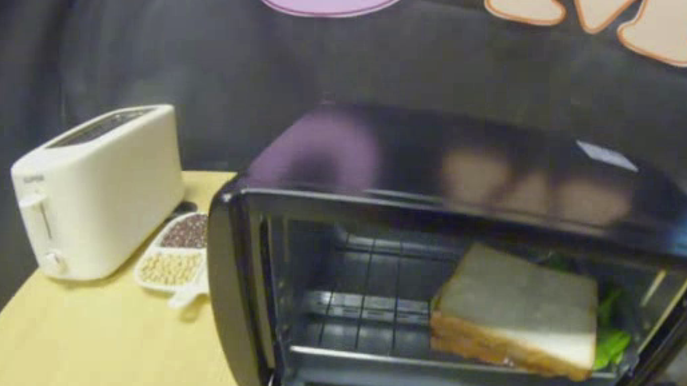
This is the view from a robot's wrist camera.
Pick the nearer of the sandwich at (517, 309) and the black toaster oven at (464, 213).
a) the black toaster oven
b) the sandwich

a

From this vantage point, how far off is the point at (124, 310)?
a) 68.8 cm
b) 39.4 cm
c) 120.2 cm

b

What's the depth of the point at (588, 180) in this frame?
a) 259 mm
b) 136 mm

a

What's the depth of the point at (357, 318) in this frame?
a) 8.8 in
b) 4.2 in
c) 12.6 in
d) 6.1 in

c

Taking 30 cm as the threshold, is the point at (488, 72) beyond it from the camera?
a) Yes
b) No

a

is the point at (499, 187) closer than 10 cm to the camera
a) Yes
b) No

b

